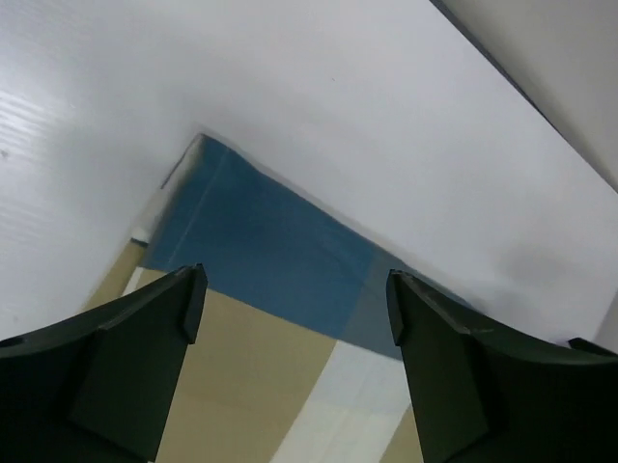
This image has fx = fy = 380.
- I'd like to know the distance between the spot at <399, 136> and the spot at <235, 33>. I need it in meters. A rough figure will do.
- About 0.17 m.
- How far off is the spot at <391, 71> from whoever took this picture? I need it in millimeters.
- About 329 mm.
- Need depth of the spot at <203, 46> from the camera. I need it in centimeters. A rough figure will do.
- About 25 cm.
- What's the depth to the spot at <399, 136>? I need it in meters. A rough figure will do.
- About 0.35 m.
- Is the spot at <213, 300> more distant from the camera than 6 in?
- Yep.
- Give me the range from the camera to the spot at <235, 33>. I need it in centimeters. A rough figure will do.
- About 26 cm.
